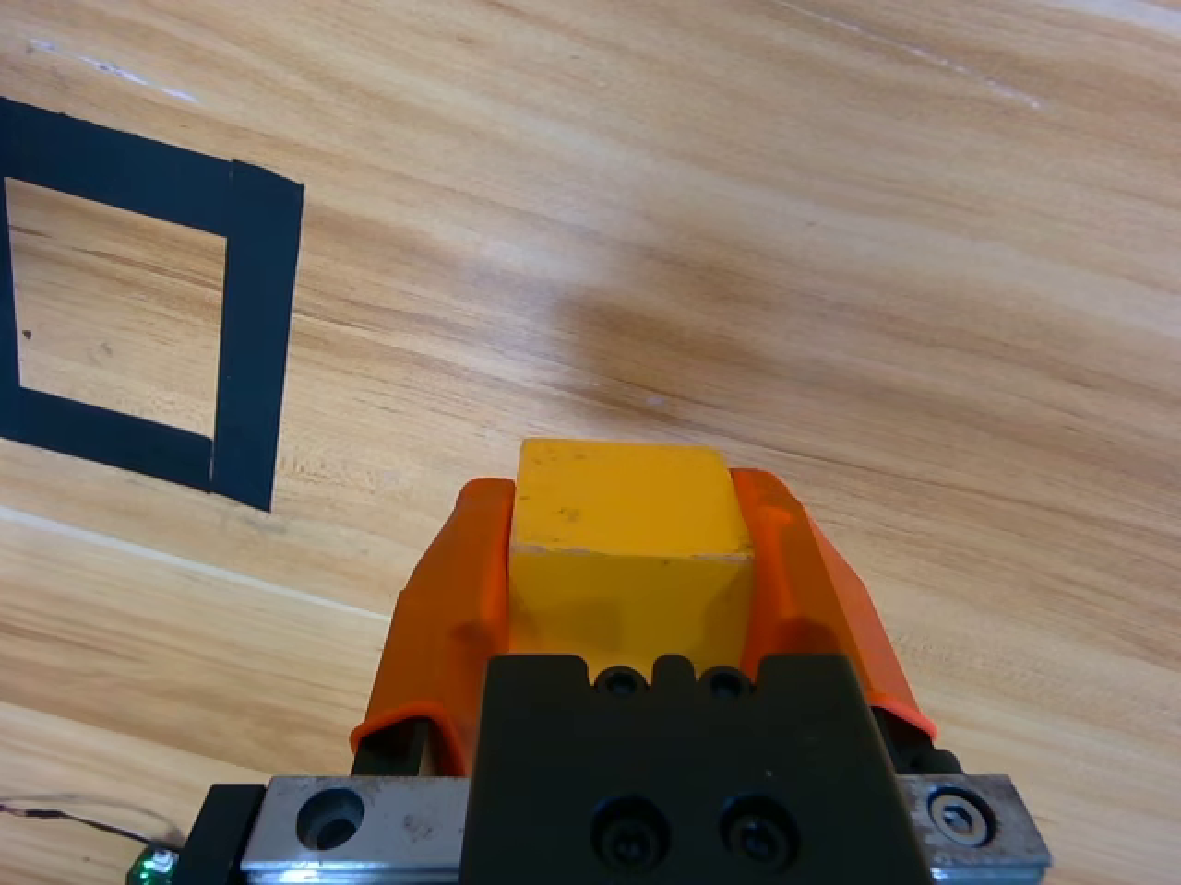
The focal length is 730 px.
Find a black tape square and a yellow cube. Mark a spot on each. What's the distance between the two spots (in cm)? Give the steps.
Black tape square: pixel (235, 201), depth ≈ 19.1 cm
Yellow cube: pixel (630, 548), depth ≈ 11.9 cm
Difference across the image ≈ 13.1 cm
Depth difference = 19.1 − 11.9 = 7.2 cm
Total distance = √(difference across the image² + depth difference²) = √(13.1² + 7.2²) = 14.9 cm
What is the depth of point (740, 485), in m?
0.137
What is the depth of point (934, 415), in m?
0.197
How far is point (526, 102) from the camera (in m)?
0.175
